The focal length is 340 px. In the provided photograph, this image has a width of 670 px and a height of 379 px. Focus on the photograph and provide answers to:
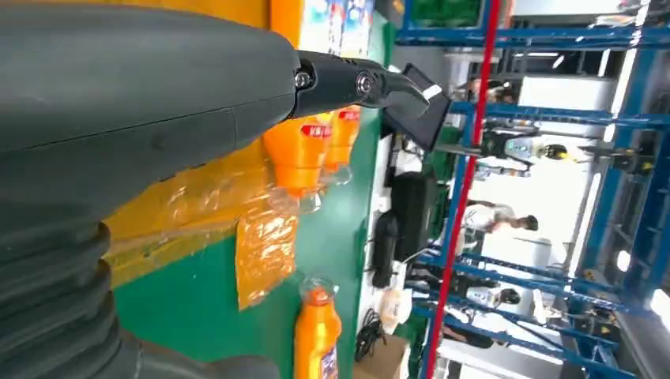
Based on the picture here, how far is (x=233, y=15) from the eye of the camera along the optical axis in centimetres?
33.1

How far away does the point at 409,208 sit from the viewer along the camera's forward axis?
971 mm
